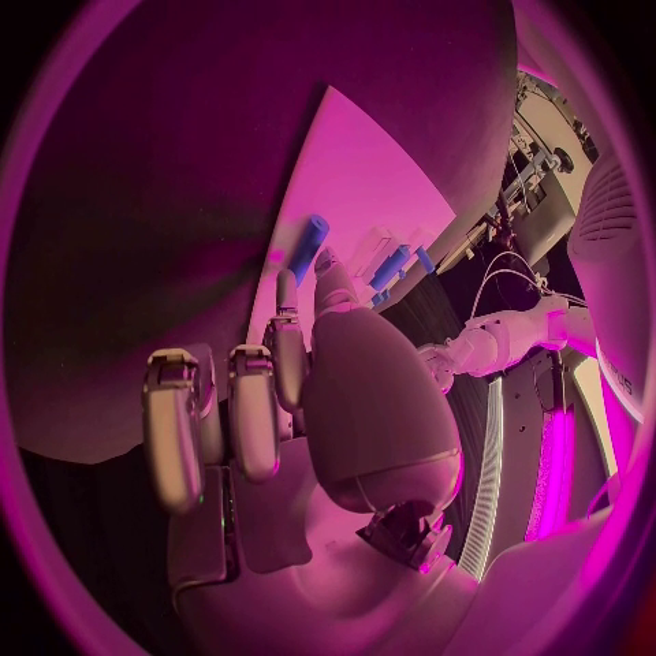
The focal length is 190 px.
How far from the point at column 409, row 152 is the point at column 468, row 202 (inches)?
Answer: 12.9 inches.
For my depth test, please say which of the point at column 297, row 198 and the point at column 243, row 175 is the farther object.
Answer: The point at column 297, row 198.
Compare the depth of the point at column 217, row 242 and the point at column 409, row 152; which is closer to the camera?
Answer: The point at column 217, row 242.
